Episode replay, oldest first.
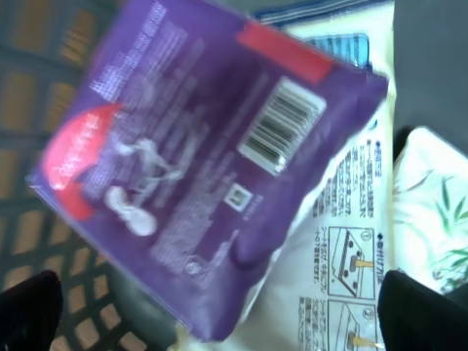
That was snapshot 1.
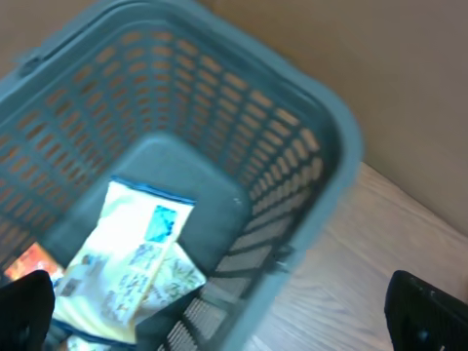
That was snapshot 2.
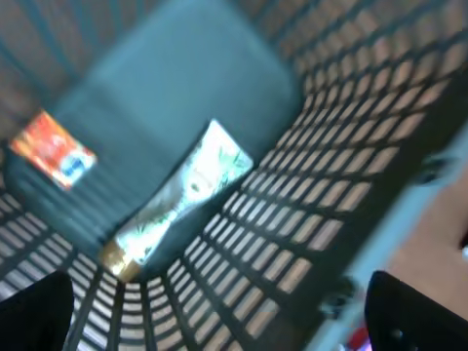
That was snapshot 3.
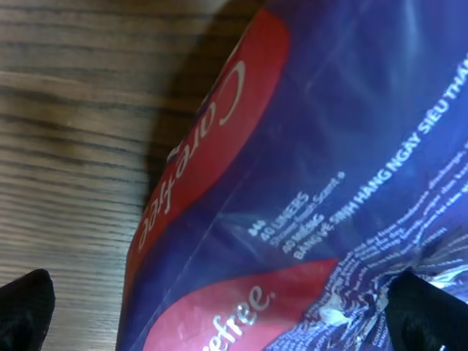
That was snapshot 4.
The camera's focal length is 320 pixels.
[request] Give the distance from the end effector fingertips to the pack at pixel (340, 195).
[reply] roughly 5.3cm
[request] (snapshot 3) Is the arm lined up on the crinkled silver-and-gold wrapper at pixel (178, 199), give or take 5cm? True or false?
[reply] false
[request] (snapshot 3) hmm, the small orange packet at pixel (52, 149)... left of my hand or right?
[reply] left
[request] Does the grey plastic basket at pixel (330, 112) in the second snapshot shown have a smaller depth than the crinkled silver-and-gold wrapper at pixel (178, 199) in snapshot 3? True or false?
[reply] true
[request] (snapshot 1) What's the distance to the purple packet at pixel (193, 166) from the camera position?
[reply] roughly 13.4cm
